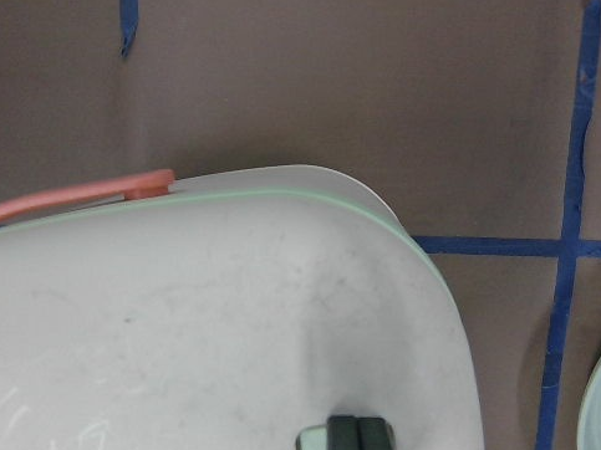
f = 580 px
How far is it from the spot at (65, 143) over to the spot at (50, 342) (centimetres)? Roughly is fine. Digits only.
21

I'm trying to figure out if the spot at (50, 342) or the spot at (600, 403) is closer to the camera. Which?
spot at (50, 342)

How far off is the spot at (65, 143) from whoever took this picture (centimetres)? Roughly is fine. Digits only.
33

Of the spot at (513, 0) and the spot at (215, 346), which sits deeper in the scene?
spot at (513, 0)

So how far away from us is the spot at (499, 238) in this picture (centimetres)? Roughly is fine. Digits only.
32

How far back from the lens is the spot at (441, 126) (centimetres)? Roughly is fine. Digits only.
31

